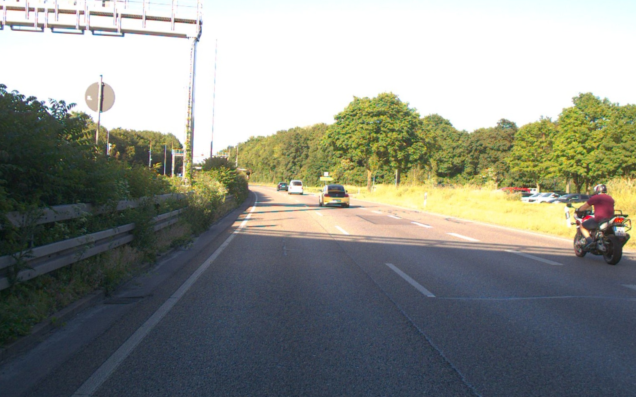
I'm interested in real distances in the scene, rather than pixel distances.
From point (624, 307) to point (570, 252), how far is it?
26.6 ft

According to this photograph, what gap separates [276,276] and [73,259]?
3462 mm

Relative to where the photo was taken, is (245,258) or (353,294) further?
(245,258)

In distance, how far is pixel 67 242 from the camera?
8.46 meters

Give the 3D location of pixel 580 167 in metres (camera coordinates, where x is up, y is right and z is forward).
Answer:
(3.50, 30.58, 79.50)

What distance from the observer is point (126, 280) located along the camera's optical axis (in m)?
10.4

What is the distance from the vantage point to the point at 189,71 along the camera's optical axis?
29.6 m

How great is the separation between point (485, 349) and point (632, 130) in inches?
2867

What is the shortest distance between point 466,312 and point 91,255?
532 centimetres

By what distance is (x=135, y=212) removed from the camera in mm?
12398

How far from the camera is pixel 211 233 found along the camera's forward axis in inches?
765

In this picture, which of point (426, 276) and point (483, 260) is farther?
point (483, 260)

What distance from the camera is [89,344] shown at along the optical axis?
621cm

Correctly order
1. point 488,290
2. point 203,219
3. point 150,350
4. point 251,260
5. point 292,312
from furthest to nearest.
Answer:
point 203,219, point 251,260, point 488,290, point 292,312, point 150,350

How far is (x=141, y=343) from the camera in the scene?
6.30 m

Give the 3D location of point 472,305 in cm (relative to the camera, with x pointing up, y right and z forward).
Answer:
(-129, 196, 864)

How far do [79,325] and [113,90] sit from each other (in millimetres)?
11091

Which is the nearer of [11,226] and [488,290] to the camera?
[11,226]

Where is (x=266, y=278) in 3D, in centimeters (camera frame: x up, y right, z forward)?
(-121, -81, 1078)

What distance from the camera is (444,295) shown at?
951cm

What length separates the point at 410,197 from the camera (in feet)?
182

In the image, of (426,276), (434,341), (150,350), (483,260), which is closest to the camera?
(150,350)

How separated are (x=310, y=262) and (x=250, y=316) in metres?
5.32
